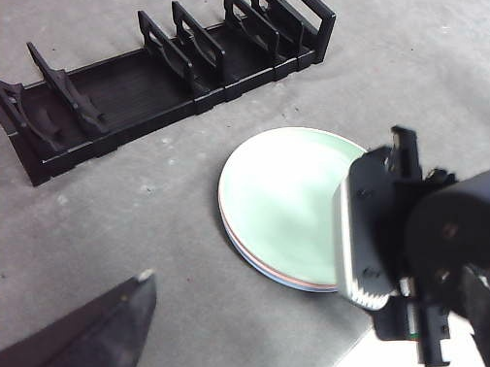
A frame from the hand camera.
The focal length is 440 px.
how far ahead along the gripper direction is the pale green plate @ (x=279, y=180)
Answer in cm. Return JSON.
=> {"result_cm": 36.0}
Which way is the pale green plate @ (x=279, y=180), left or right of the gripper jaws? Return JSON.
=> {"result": "left"}
